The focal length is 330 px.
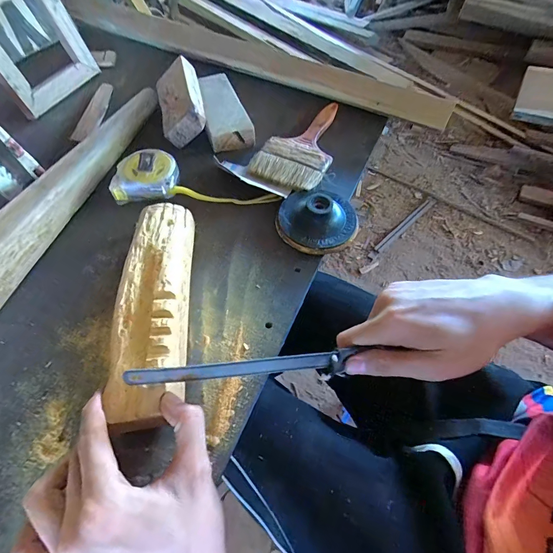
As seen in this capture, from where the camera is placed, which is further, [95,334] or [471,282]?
[95,334]

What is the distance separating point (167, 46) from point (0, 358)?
0.536m

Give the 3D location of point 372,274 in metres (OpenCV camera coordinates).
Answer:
(0.352, -0.008, 1.227)

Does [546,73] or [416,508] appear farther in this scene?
[546,73]

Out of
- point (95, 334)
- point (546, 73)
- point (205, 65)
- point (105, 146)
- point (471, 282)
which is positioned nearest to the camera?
point (471, 282)

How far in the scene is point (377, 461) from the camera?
0.398 meters

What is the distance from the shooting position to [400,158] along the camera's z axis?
1538 millimetres

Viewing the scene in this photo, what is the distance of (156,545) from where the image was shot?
0.184 meters

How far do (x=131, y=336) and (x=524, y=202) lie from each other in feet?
5.351

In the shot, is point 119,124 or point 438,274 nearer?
point 119,124

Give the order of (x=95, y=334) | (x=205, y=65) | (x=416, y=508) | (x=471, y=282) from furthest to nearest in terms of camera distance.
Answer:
(x=205, y=65) → (x=416, y=508) → (x=95, y=334) → (x=471, y=282)

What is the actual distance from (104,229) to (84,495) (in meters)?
0.280

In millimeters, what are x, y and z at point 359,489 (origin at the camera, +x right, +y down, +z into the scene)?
(94, 241, 378)

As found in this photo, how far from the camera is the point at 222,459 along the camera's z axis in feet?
0.851

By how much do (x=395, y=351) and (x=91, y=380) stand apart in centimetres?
25.3

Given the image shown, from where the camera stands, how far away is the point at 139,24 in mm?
571

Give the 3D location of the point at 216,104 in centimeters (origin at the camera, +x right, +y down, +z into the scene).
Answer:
(-8.1, -23.0, 44.7)

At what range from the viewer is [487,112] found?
5.639 feet

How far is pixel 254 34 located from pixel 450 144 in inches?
49.38

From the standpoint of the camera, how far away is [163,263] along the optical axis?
29.8cm

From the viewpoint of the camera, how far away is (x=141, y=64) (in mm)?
568

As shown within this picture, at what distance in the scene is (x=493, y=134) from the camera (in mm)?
1559

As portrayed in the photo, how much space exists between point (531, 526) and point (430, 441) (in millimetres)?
119
